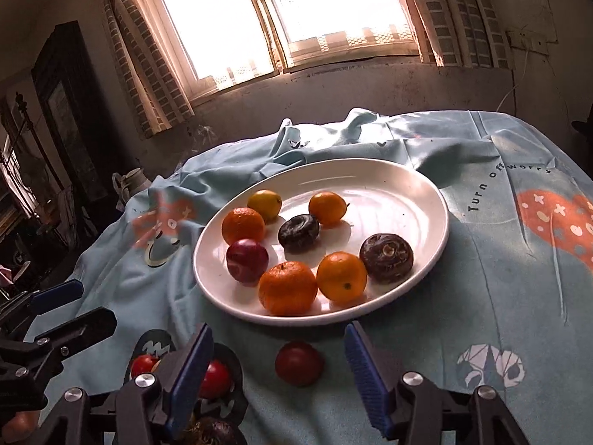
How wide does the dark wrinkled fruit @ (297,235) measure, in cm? 4cm
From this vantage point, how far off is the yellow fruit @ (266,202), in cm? 30cm
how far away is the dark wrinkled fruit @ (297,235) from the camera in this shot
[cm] 25cm
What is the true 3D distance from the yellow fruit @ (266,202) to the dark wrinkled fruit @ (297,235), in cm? 7cm
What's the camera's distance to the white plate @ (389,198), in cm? 28cm
